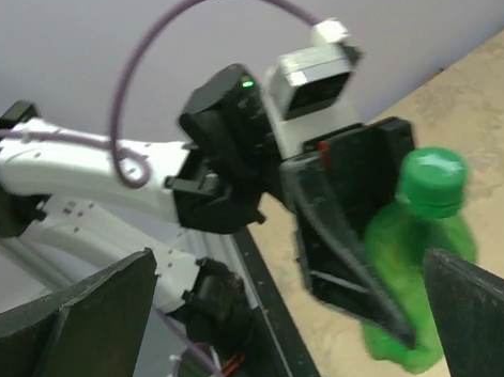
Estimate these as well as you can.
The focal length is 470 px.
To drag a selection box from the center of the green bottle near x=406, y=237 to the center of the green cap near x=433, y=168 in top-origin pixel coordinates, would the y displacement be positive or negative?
negative
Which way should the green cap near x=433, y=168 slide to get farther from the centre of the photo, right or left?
right
